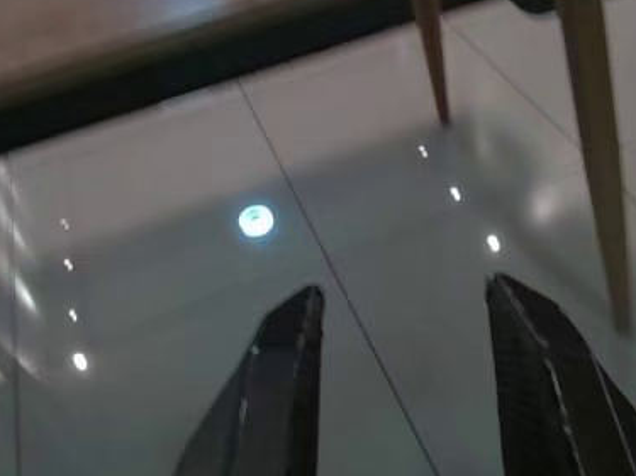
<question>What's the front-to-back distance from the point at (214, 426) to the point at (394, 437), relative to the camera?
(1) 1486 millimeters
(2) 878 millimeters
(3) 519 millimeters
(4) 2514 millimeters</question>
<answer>(2) 878 millimeters</answer>
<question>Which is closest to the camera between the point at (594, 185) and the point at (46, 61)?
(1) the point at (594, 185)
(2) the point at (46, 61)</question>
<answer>(2) the point at (46, 61)</answer>
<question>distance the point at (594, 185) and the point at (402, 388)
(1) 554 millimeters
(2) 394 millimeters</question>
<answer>(2) 394 millimeters</answer>
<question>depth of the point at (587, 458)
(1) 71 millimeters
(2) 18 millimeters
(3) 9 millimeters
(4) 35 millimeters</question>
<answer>(1) 71 millimeters</answer>
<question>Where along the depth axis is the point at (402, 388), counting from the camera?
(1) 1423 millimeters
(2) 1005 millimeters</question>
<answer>(2) 1005 millimeters</answer>
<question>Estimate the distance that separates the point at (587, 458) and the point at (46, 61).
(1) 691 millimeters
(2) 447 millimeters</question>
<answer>(2) 447 millimeters</answer>
